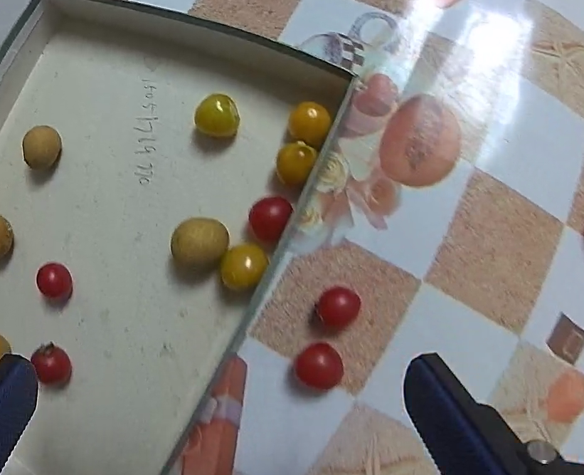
**Question:** Tell me the distance between the spot at pixel 237,136 and the spot at pixel 190,473. In centimeters, please. Round it.
**Answer:** ~18 cm

**Question:** Can you tell how far the spot at pixel 190,473 is from the camera, in centimeters? Round it.
**Answer:** ~21 cm

**Question:** Distance of the spot at pixel 62,364 from the lens, in centimeters? Round it.
**Answer:** ~20 cm

**Question:** Determine whether the spot at pixel 479,95 is located at a distance greater than 50 cm from the camera. Yes or no?
**Answer:** No

**Question:** So is the spot at pixel 405,131 further from the camera than 40 cm, would you say? Yes or no?
**Answer:** No

**Question:** What's the camera's distance to the spot at pixel 237,136, in centimeters? Round it.
**Answer:** ~22 cm

**Question:** Please tell me the depth of the spot at pixel 385,256 as seen from the camera. In centimeters, please. Round it.
**Answer:** ~21 cm

